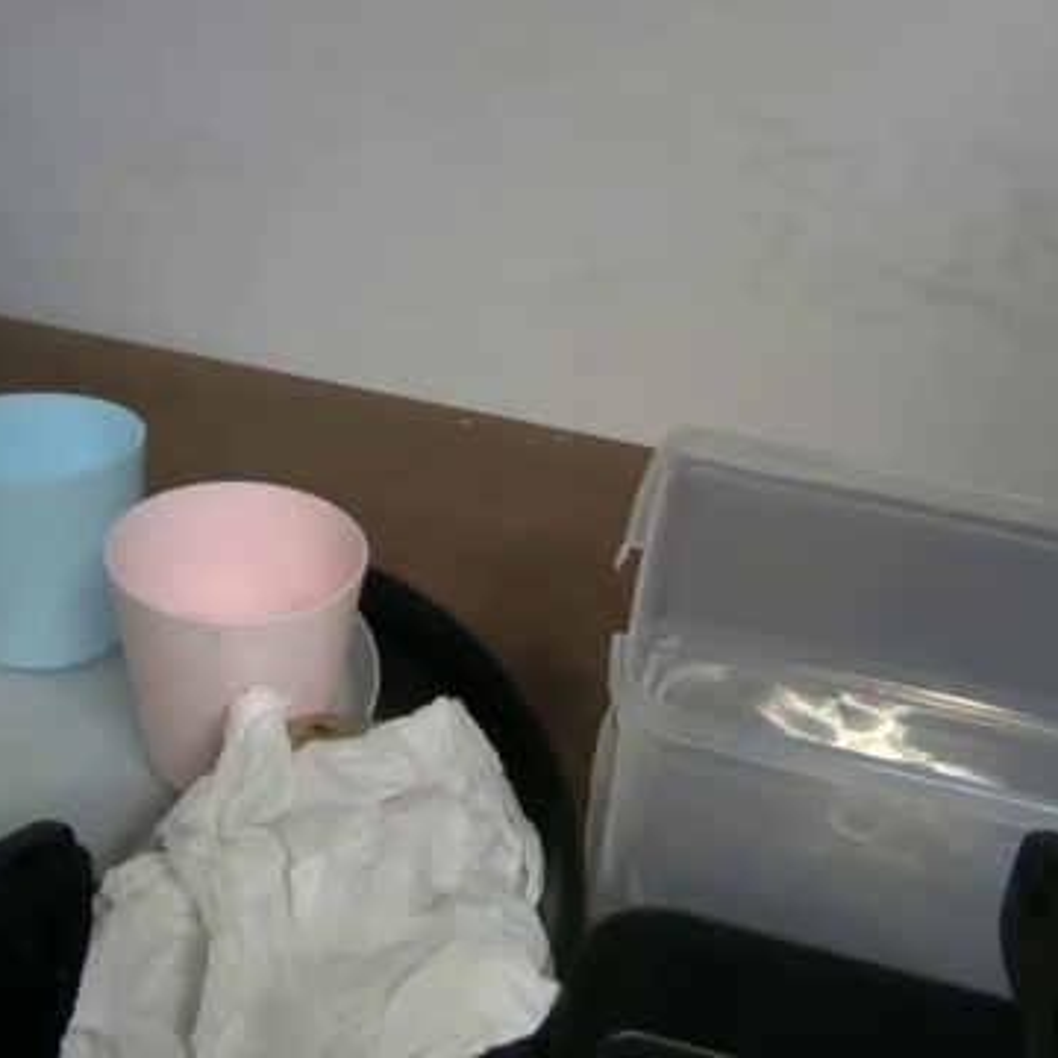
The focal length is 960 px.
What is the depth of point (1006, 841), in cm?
22.1
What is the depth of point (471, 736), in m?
0.296
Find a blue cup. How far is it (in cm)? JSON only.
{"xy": [4, 530], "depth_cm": 30.8}
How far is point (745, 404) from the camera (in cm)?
60.7
